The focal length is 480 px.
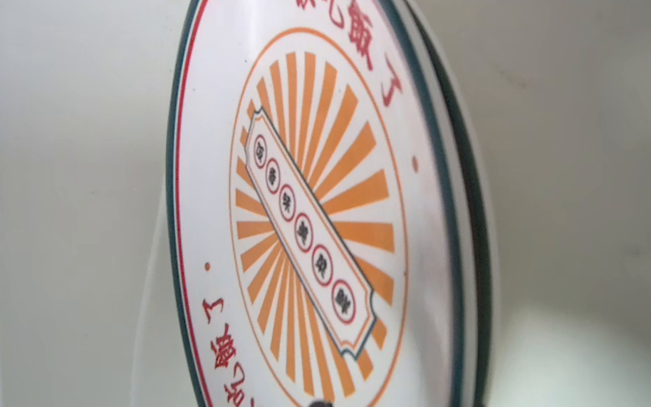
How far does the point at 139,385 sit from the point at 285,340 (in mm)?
102

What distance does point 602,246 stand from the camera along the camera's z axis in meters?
0.10

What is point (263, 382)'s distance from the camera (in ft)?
0.61

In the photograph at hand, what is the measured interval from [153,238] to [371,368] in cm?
15.0

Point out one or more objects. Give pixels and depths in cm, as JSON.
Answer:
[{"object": "sunburst plate", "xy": [304, 211], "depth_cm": 15.6}]

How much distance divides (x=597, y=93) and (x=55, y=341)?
0.748 feet

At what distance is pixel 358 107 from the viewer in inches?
5.06

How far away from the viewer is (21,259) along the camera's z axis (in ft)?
0.73

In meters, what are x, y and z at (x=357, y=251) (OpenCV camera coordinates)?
(0.010, 0.012, 0.136)

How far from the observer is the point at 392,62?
0.10 metres

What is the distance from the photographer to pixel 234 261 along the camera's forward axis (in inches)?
7.91

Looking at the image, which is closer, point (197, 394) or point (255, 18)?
point (255, 18)

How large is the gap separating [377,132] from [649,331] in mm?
73

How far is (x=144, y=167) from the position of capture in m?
0.24

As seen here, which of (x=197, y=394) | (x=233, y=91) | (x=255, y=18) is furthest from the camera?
(x=197, y=394)

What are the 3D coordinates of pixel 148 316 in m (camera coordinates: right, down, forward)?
(-0.080, 0.047, 0.243)

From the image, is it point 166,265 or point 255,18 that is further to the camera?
point 166,265

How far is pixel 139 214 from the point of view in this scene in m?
0.24
